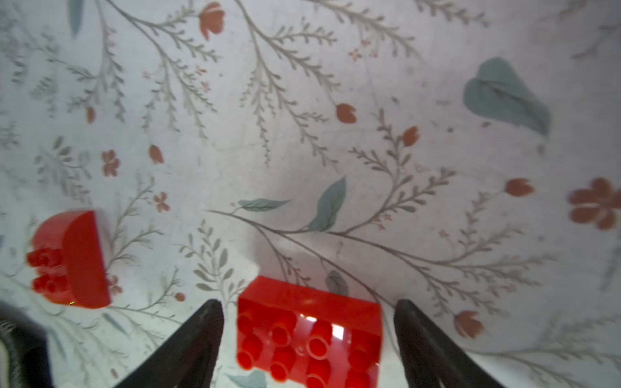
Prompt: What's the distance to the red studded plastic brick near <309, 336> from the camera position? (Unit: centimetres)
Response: ~8.9 cm

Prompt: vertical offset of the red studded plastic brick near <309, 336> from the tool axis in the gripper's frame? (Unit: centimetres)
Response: down by 0.2 cm

